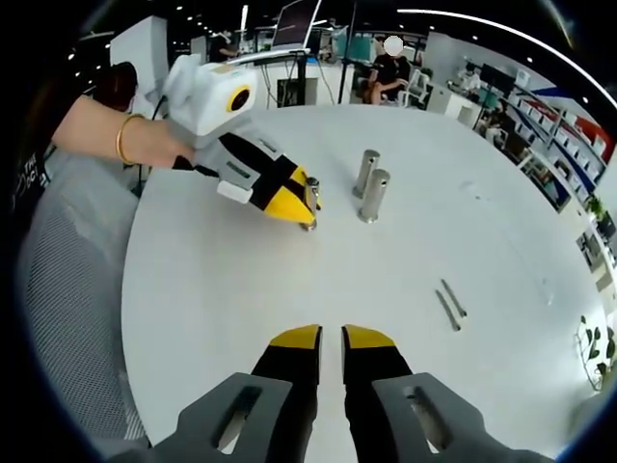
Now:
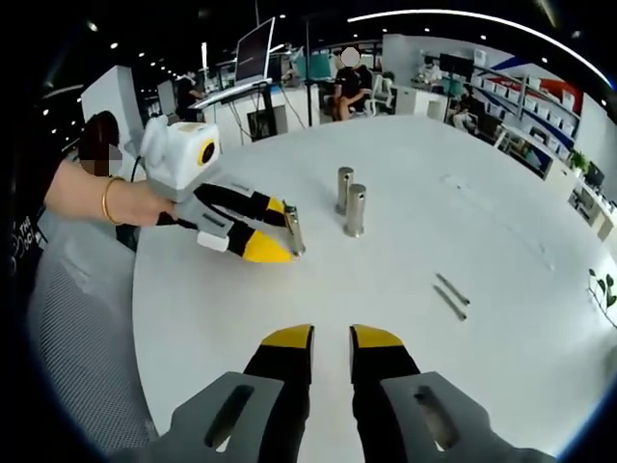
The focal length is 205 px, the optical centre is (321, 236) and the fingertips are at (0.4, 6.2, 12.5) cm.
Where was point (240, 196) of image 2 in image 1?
[265, 156]
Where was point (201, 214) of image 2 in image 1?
[224, 162]
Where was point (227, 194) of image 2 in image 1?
[252, 149]
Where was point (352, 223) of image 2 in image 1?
[367, 208]
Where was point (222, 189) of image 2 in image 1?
[248, 143]
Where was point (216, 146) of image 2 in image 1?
[251, 94]
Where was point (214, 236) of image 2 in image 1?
[236, 187]
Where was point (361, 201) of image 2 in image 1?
[382, 188]
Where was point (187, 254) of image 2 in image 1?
[198, 204]
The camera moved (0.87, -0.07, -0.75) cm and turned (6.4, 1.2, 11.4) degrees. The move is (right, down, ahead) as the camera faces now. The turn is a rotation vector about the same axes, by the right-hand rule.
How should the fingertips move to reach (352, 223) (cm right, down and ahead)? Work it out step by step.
Same point in image 1: (367, 208)
Lens distortion: small
Corrected for the turn = (367, 208) rotated by (-6.4, -1.2, -11.4) degrees = (358, 223)
Shift in x = 358 − 352 = 6 px, too small to triangulate
Depth by eye ≈ 24.1 cm
Right of the camera = (x − centre x) × depth / focal length = (352 − 321) × 24.1 / 205 = 3.6 cm
Down from the camera = (y − centre y) × depth / focal length = (223 − 236) × 24.1 / 205 = -1.5 cm
From the fingertips = (right, down, depth) − fingertips = (3.6, -1.5, 24.1) − (0.4, 6.2, 12.5) = (3.2, -7.7, 11.6) cm
Between the fingers? no
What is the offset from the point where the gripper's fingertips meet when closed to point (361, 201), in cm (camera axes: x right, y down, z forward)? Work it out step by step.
Same point in image 1: (382, 188)
Lens distortion: small
Corrected for the turn = (382, 188) rotated by (-6.4, -1.2, -11.4) degrees = (368, 201)
Shift in x = 368 − 361 = 7 px, too small to triangulate
Depth by eye ≈ 21.7 cm
Right of the camera = (x − centre x) × depth / focal length = (361 − 321) × 21.7 / 205 = 4.2 cm
Down from the camera = (y − centre y) × depth / focal length = (201 − 236) × 21.7 / 205 = -3.7 cm
From the fingertips = (right, down, depth) − fingertips = (4.2, -3.7, 21.7) − (0.4, 6.2, 12.5) = (3.8, -9.9, 9.2) cm
Between the fingers? no
